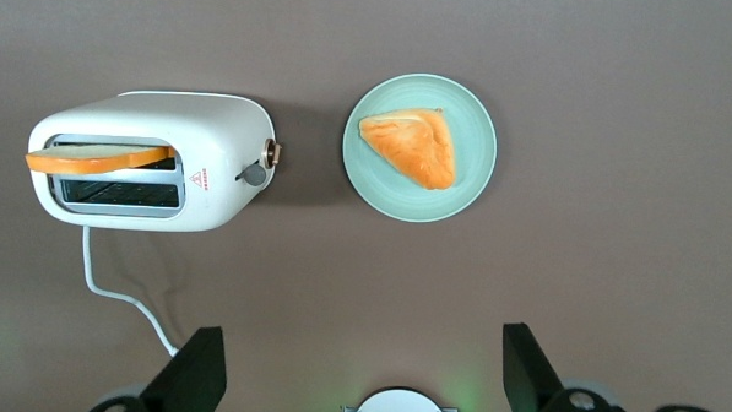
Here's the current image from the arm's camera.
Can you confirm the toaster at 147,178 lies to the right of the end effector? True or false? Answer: False
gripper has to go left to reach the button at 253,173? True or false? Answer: True
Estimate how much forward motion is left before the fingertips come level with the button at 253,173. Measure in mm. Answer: Approx. 360 mm
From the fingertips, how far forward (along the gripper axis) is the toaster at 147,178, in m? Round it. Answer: Approx. 0.34 m
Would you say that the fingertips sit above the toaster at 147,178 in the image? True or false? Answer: False
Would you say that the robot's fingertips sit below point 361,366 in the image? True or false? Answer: False
